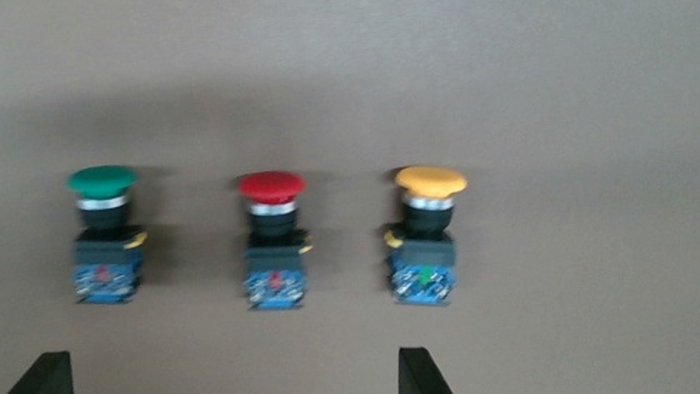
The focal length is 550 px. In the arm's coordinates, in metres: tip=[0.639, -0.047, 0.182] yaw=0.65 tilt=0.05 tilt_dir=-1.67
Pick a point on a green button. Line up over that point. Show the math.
Green button: pixel (102, 183)
Spot straight below the gripper: (260, 218)
Gap right in the image ≈ -0.090 m
Gap up in the image ≈ 0.022 m
Image right, in the arm's axes = (cos(yaw), sin(yaw)) = (cos(0.65), sin(0.65)) = (0.796, 0.605)
Image up, in the arm's axes = (-sin(yaw), cos(yaw)) = (-0.605, 0.796)
Move = gap right × image right + gap up × image up = -0.090 × (0.796, 0.605) + 0.022 × (-0.605, 0.796) = (-0.085, -0.037) m
Goal = tip + move = (0.639, -0.047) + (-0.085, -0.037) = (0.554, -0.084) m
Distance to move = √((-0.085)² + (-0.037)²) = 0.093 m
Already lined up (within 0.02 m)? 0.093 ≥ 0.02, so no
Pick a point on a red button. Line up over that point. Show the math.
Red button: pixel (266, 187)
Spot straight below the gripper: (260, 218)
Gap right in the image ≈ 0.005 m
Gap up in the image ≈ 0.018 m
Image right, in the arm's axes = (cos(yaw), sin(yaw)) = (cos(0.65), sin(0.65)) = (0.796, 0.605)
Image up, in the arm's axes = (-sin(yaw), cos(yaw)) = (-0.605, 0.796)
Move = gap right × image right + gap up × image up = 0.005 × (0.796, 0.605) + 0.018 × (-0.605, 0.796) = (-0.007, 0.017) m
Goal = tip + move = (0.639, -0.047) + (-0.007, 0.017) = (0.632, -0.030) m
Distance to move = √((-0.007)² + 0.017²) = 0.018 m
Already lined up (within 0.02 m)? 0.018 < 0.02, so yes
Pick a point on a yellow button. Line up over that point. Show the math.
Yellow button: pixel (426, 183)
Spot straight below the gripper: (260, 218)
Gap right in the image ≈ 0.097 m
Gap up in the image ≈ 0.020 m
Image right, in the arm's axes = (cos(yaw), sin(yaw)) = (cos(0.65), sin(0.65)) = (0.796, 0.605)
Image up, in the arm's axes = (-sin(yaw), cos(yaw)) = (-0.605, 0.796)
Move = gap right × image right + gap up × image up = 0.097 × (0.796, 0.605) + 0.020 × (-0.605, 0.796) = (0.065, 0.075) m
Goal = tip + move = (0.639, -0.047) + (0.065, 0.075) = (0.704, 0.028) m
Distance to move = √(0.065² + 0.075²) = 0.099 m
Already lined up (within 0.02 m)? 0.099 ≥ 0.02, so no
